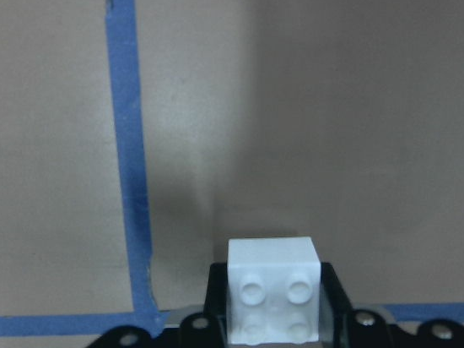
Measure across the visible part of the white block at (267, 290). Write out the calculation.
Actual span ≈ 3.0 cm
Edges: (229, 290), (318, 290)
Span in the image = 318 − 229 = 89 px
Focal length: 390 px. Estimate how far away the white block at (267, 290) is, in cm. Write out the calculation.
Distance = focal length × actual span / span in the image = 390 × 3.0 / 89 = 13.1 cm
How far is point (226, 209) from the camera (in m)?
0.153
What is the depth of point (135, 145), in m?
0.146
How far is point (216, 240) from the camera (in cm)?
15.6
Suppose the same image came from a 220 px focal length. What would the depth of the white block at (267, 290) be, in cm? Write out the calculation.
Distance = focal length × actual span / span in the image = 220 × 3.0 / 89 = 7.4 cm
